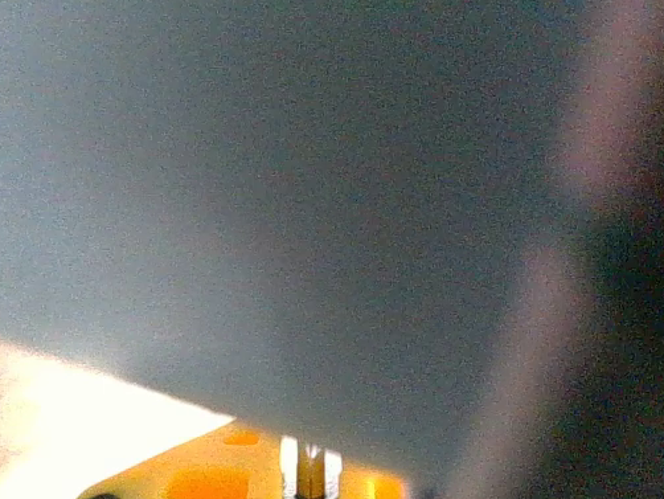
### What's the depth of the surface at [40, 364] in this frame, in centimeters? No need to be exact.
About 9 cm.

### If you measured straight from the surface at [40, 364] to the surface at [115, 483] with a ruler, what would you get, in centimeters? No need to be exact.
About 3 cm.

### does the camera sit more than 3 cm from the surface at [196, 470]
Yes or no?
Yes.

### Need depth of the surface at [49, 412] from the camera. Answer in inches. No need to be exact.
About 4 in.

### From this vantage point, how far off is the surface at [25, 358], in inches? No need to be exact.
About 3 in.

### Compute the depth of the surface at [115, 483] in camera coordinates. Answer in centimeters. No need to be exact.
About 6 cm.

